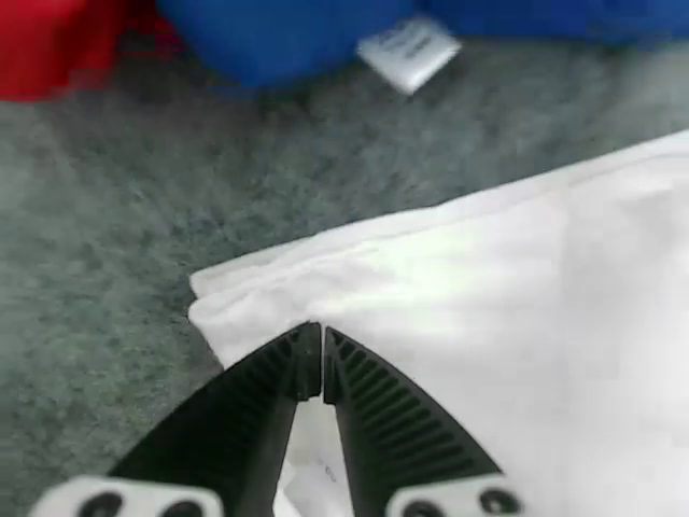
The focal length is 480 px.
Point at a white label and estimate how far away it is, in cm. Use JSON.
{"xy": [409, 55], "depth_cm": 10.2}
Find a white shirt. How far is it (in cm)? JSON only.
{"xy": [517, 324], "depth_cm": 14.2}
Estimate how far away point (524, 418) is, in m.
0.15
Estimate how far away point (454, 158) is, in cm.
12.9
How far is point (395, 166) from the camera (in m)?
0.13
